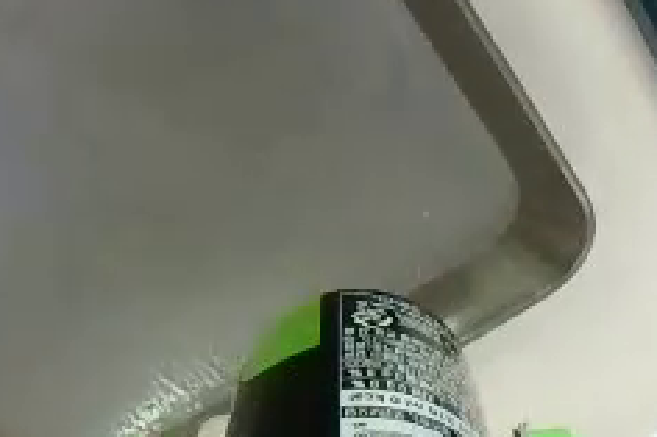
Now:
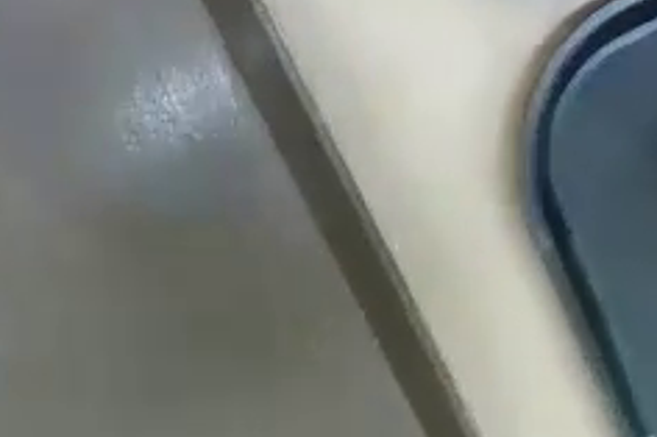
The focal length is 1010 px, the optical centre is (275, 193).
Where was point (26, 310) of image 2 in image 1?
[73, 59]
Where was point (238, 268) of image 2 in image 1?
out of view
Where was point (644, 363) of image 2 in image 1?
out of view
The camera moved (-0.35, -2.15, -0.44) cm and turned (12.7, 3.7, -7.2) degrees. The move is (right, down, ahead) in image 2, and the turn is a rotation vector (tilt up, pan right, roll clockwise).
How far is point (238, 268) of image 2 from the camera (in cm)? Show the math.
Same point in image 1: out of view, so can't triangulate
Depth by eye ≈ 34.4 cm
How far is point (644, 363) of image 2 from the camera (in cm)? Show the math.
Same point in image 1: out of view, so can't triangulate
Depth by eye ≈ 35.6 cm
